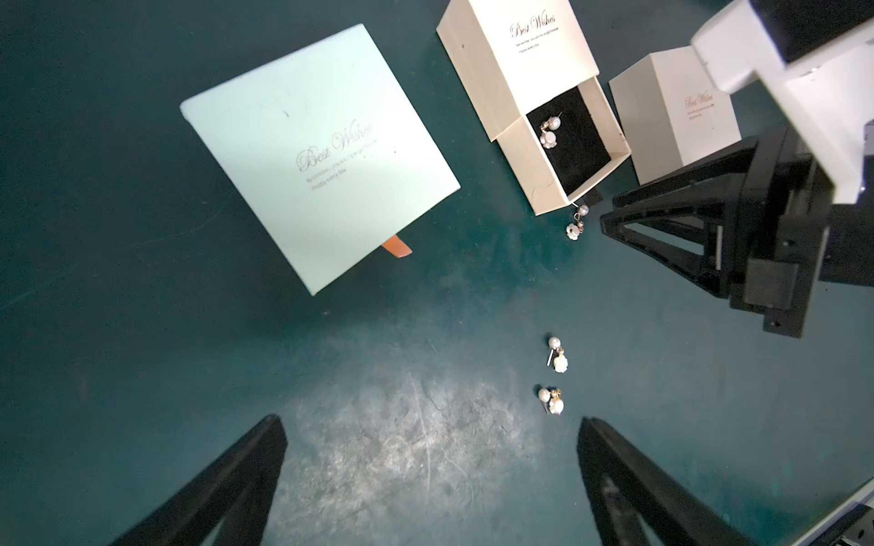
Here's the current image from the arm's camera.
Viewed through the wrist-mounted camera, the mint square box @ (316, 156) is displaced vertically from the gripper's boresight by 0.068m up.
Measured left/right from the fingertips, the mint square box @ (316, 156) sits 0.052m to the left.
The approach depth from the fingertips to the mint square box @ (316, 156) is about 0.079m.
